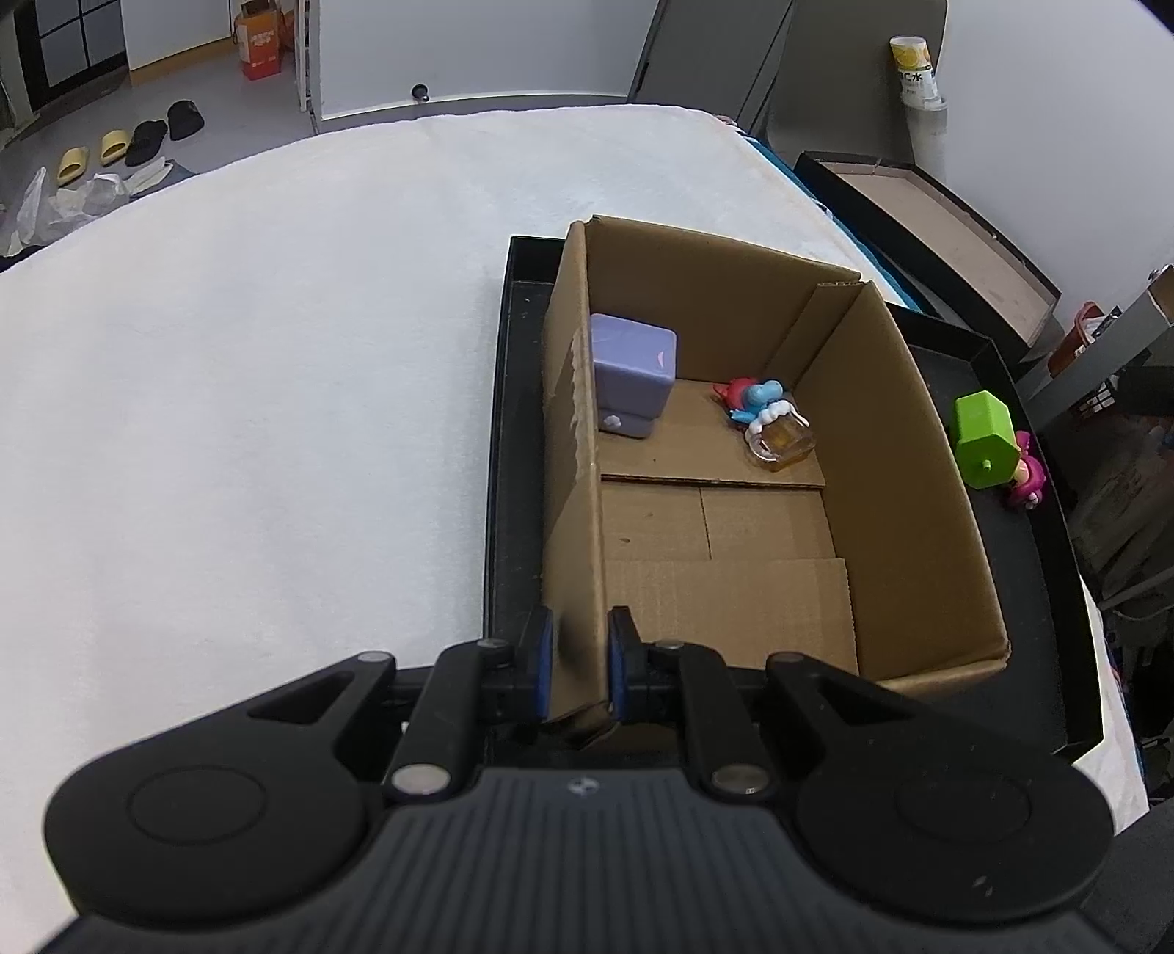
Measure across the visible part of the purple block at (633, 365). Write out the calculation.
True size ≈ 5.6 cm
Edge pixels: (633, 321), (633, 437)
Apparent size = 437 − 321 = 116 px
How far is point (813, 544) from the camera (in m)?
0.266
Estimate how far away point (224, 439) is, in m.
0.241
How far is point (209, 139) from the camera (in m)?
1.051
